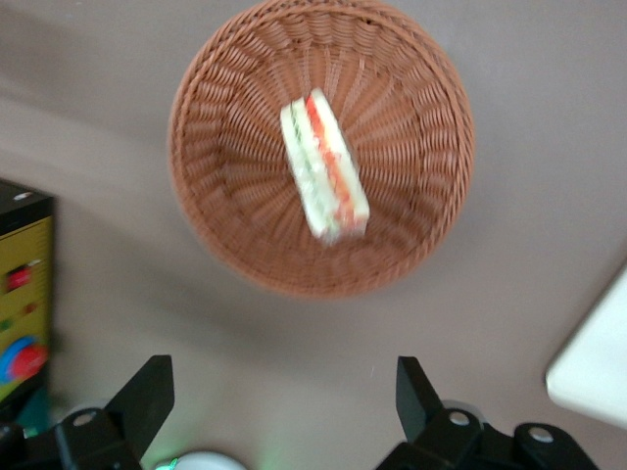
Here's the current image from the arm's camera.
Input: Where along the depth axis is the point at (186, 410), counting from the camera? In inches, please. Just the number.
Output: 22.6
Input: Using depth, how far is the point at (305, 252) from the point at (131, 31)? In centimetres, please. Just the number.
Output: 29.3
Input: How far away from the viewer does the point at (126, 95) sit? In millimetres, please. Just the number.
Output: 410
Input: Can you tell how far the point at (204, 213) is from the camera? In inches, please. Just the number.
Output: 15.8
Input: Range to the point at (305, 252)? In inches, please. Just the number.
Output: 17.5
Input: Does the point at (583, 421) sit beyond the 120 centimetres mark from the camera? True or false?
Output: False.
